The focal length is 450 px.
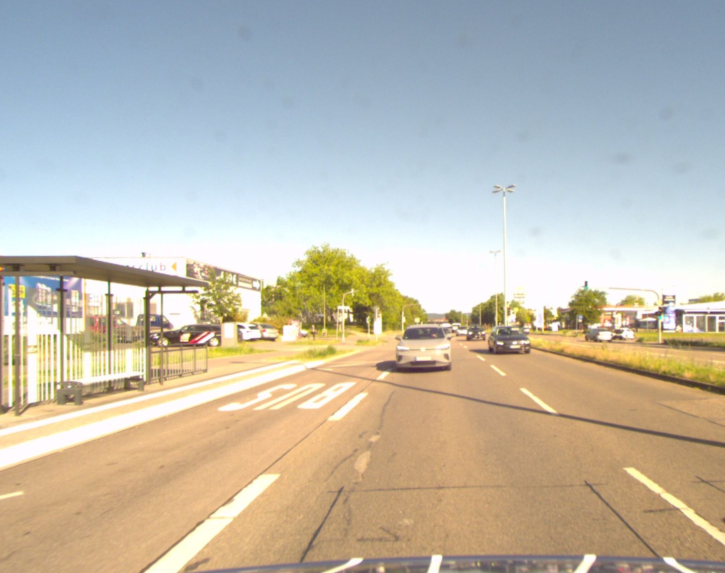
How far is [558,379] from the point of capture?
12.2 meters

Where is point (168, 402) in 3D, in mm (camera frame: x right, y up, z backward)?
(-4050, -2539, -10394)

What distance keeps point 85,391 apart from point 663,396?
11.8 meters

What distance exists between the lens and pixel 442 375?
14.4 m

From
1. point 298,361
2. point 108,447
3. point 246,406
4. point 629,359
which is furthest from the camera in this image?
point 298,361

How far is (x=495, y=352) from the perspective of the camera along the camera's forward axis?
2353 cm

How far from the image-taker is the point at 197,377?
14.7 meters

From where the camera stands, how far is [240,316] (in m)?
41.1

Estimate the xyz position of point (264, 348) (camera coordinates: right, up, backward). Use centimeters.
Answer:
(-605, -415, -3067)

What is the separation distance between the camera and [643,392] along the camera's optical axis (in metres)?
9.41

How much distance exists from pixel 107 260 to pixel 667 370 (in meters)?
38.5

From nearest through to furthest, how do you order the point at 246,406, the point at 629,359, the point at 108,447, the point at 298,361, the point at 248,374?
the point at 108,447 → the point at 246,406 → the point at 629,359 → the point at 248,374 → the point at 298,361

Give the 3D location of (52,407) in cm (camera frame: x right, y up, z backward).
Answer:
(-596, -245, -991)

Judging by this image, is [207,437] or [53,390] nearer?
[207,437]

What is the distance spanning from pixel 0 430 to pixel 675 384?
521 inches

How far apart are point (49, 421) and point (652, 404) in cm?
1112

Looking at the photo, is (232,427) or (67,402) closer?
(232,427)

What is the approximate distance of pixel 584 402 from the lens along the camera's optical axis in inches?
340

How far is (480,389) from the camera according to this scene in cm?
1113

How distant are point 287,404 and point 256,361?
10608mm

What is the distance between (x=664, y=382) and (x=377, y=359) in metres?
14.3

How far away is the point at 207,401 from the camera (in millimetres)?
10836

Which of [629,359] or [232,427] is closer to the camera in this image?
[232,427]
